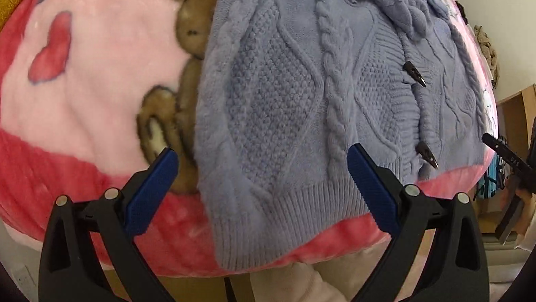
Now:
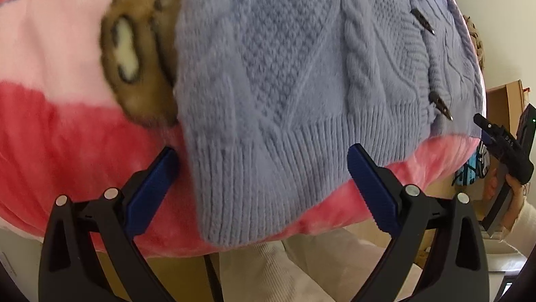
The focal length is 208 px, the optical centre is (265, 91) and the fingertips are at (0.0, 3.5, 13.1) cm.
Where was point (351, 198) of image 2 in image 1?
[339, 237]
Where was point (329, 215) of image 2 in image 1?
[320, 249]
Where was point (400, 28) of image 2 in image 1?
[388, 91]
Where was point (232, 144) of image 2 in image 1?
[233, 216]
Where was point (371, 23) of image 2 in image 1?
[353, 101]
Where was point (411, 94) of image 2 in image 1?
[391, 155]
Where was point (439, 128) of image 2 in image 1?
[427, 174]
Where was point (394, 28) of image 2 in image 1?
[381, 92]
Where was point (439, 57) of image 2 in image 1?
[434, 103]
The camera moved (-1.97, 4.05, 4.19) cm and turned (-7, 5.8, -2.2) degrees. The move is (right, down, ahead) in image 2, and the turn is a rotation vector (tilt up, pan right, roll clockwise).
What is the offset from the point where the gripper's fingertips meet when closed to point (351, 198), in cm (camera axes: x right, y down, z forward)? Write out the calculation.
Match in image 1: (339, 237)
Lens distortion: too large to triangulate
Estimated depth ≈ 14.6 cm
Right of the camera ≈ 7.3 cm
Down from the camera ≈ 8.9 cm
From the fingertips = (right, down, depth) − fingertips = (7.3, 8.9, 14.6) − (0.0, 3.5, 13.1) = (7.3, 5.4, 1.5) cm
Between the fingers? no
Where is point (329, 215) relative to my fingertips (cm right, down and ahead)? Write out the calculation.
Match in image 1: (320, 249)
Lens distortion: noticeable, but triangulation still works here
Corrected for the turn = (320, 249) rotated by (7, -5.8, 2.2) degrees = (290, 211)
Shift in x = 290 − 329 = -39 px
Pixels from centre = 290 − 265 = 25 px
Depth = (focal length × move right − pixels from centre × move ahead) / shift = (208 × (-1.97) − 25 × 4.19) / (-39) = (-409.76 − 104.75) / (-39) = -514.51 / (-39) = 13.2 cm
Right of the camera ≈ 4.9 cm
Down from the camera ≈ 9.3 cm
From the fingertips = (right, down, depth) − fingertips = (4.9, 9.3, 13.2) − (0.0, 3.5, 13.1) = (4.9, 5.8, 0.1) cm
Between the fingers? no
